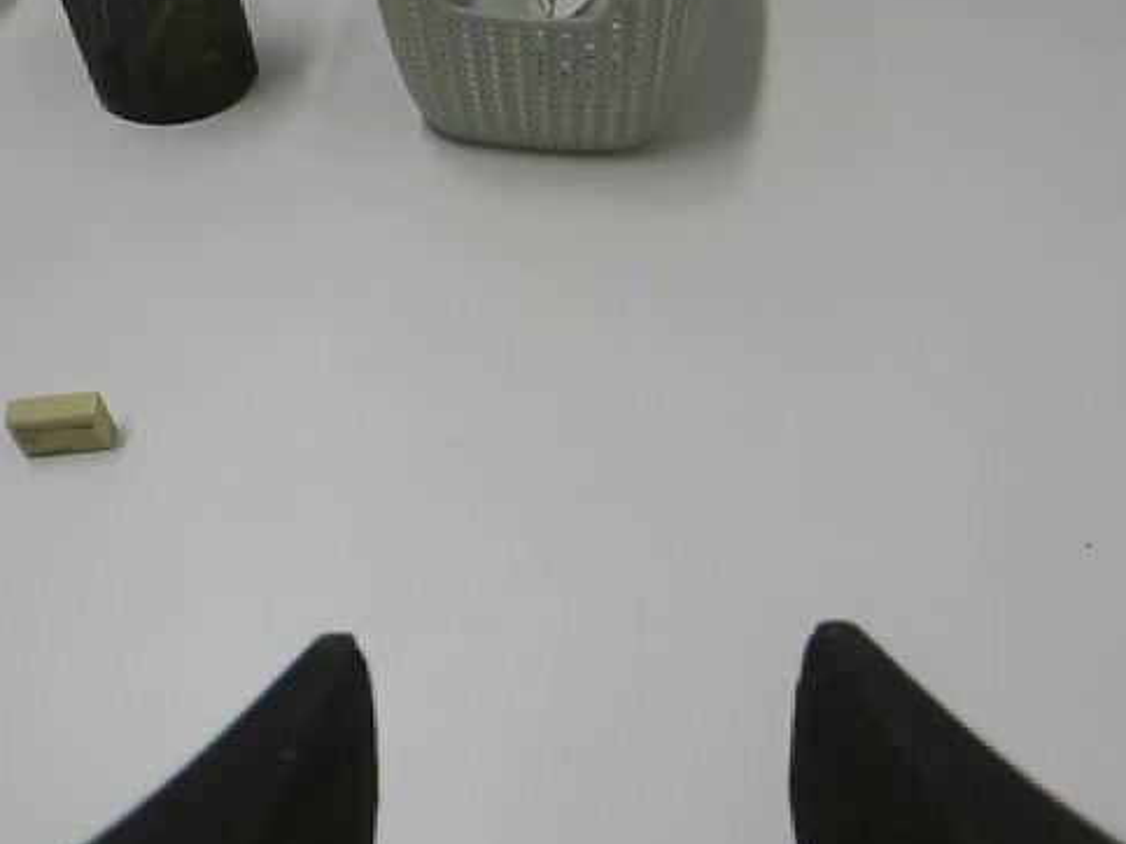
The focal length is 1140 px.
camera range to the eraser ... 40.8 cm
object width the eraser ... 2.3 cm
